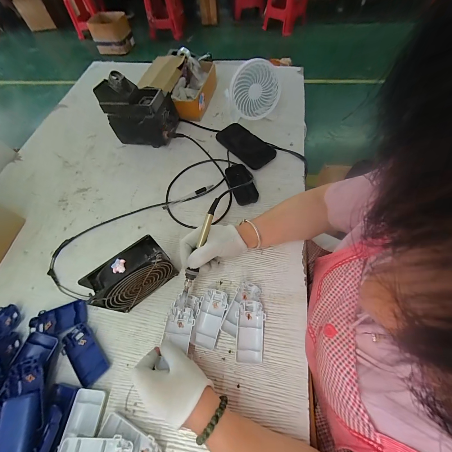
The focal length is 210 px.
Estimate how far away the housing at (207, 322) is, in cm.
37.7
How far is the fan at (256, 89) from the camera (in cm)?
54.5
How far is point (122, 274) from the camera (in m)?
0.336
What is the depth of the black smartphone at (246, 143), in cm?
56.5
